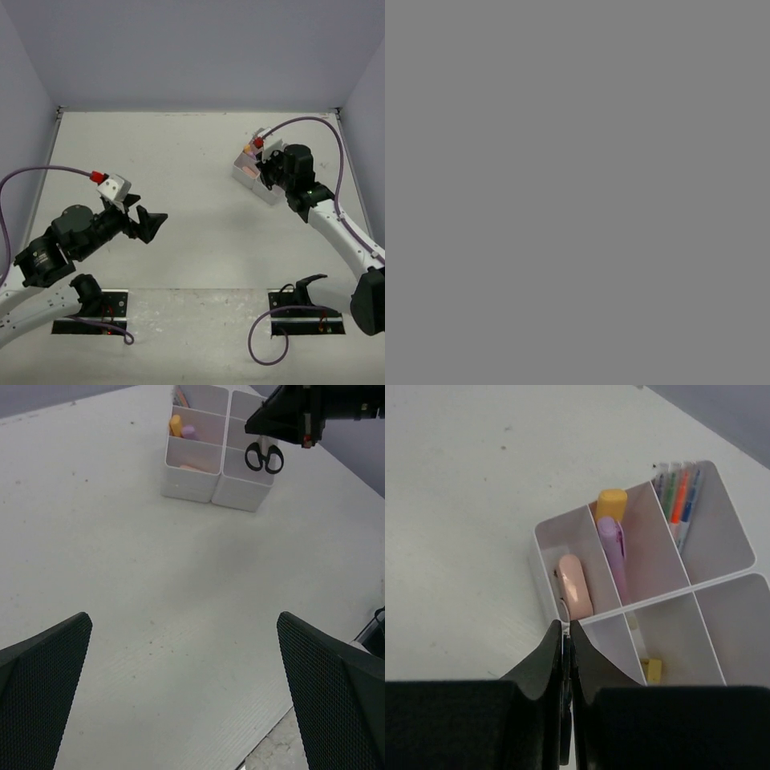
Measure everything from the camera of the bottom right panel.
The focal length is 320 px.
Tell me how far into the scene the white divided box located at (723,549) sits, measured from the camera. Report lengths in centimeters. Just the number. 26.3
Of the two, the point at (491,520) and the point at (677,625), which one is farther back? point at (491,520)
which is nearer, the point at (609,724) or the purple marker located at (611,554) point at (609,724)
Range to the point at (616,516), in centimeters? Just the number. 25.9
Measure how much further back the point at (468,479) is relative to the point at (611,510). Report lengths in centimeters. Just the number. 9.3
